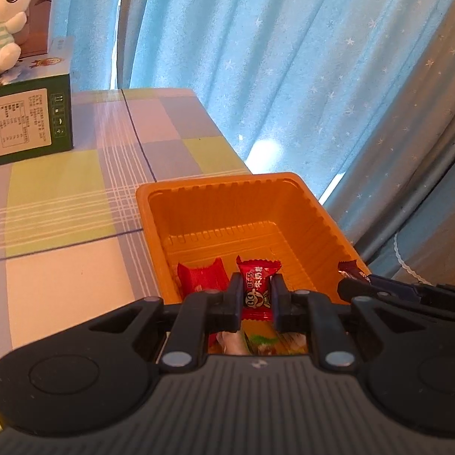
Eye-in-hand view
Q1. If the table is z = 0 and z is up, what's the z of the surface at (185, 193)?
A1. roughly 6 cm

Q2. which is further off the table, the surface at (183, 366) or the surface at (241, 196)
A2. the surface at (183, 366)

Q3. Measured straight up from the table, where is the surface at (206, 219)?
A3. roughly 2 cm

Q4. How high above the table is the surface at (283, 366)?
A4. roughly 21 cm

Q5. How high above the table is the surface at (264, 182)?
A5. roughly 6 cm

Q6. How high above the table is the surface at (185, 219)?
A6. roughly 2 cm

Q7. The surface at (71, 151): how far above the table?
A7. roughly 0 cm

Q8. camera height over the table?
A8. roughly 27 cm

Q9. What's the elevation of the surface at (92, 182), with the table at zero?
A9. roughly 0 cm

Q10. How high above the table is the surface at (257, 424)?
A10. roughly 22 cm

